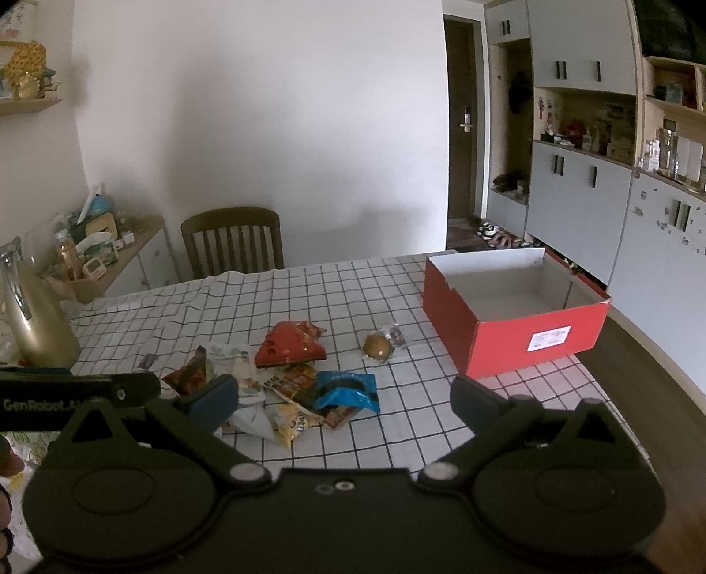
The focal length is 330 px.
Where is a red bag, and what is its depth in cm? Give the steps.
Location: (290, 341)
Endpoints: (286, 321), (292, 363)
Size in pixels = √((292 − 286)² + (363 − 321)²) = 42 px
Physical size ≈ 6.5 cm
Depth = focal length × physical size / size in pixels = 330 × 6.5 / 42 = 51.1 cm
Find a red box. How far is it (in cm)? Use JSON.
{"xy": [508, 309], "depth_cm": 59.1}
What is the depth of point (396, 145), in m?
1.271
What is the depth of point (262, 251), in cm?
131.3
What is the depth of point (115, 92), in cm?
90.7
